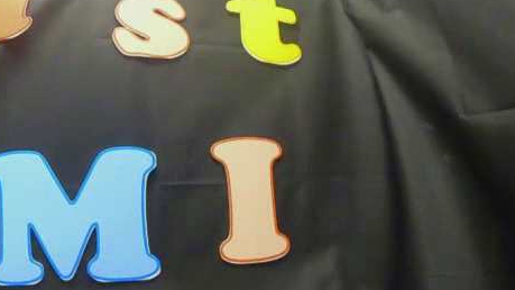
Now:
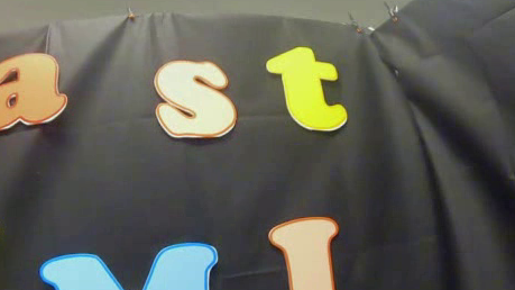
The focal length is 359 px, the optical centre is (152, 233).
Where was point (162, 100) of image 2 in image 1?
[119, 25]
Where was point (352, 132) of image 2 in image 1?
[306, 69]
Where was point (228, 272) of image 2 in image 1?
[166, 179]
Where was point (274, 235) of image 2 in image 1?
[216, 149]
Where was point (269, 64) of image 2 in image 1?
[229, 4]
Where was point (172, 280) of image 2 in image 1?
[110, 181]
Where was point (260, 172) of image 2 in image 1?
[207, 92]
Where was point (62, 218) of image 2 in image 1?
[13, 120]
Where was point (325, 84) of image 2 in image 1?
[283, 26]
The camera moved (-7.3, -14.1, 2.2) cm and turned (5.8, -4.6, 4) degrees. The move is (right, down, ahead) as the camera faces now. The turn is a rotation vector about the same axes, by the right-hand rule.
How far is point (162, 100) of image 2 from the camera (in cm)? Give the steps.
In image 1: (119, 25)
Lens distortion: too large to triangulate
Depth ≈ 76.7 cm
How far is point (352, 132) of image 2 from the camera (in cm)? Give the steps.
In image 1: (306, 69)
Lens distortion: too large to triangulate
Depth ≈ 76.0 cm
